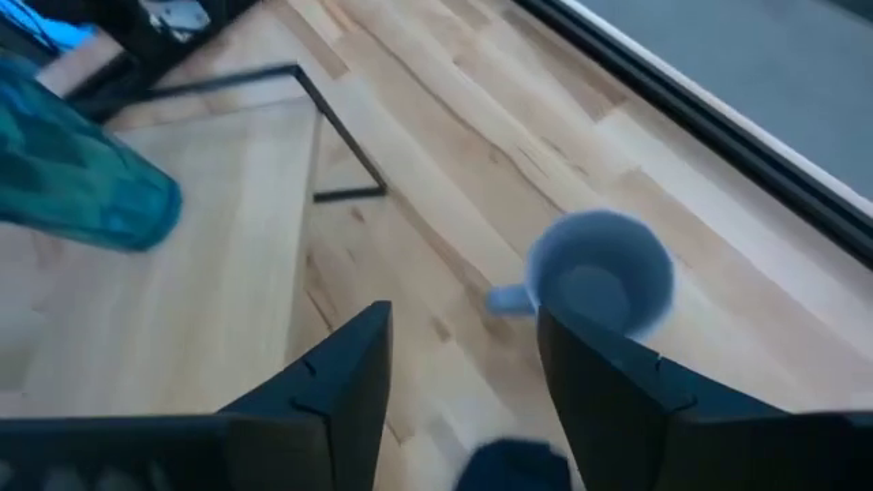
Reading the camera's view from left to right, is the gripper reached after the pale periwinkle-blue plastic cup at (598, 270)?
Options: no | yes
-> no
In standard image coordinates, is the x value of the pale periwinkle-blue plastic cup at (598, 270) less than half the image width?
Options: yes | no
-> no
